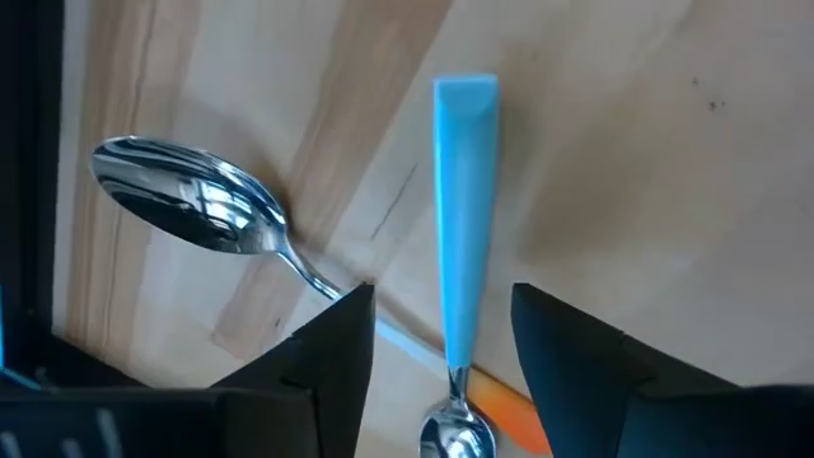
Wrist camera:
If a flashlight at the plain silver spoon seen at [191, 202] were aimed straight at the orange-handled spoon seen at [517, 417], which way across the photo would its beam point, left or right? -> right
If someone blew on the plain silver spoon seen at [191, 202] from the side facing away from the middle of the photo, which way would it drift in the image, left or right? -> right
